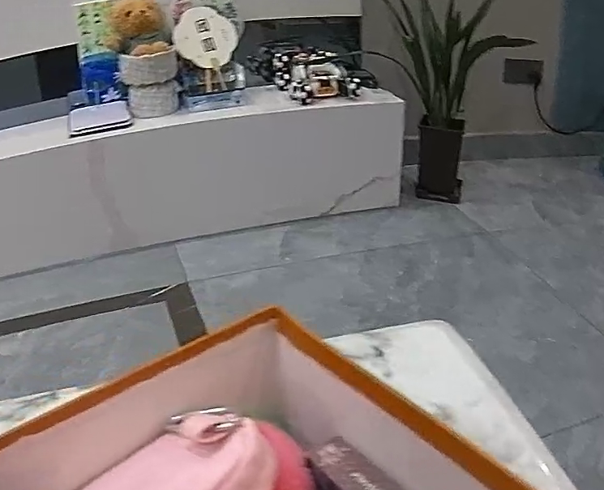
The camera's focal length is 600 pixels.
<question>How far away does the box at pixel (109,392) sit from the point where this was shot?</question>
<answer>28 centimetres.</answer>
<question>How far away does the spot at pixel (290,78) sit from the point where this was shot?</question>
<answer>158 centimetres.</answer>
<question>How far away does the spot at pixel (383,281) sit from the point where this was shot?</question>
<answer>134 centimetres.</answer>
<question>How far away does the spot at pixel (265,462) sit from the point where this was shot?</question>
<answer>28 centimetres.</answer>
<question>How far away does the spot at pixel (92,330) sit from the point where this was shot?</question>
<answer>117 centimetres.</answer>
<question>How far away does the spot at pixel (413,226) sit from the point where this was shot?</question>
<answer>157 centimetres.</answer>
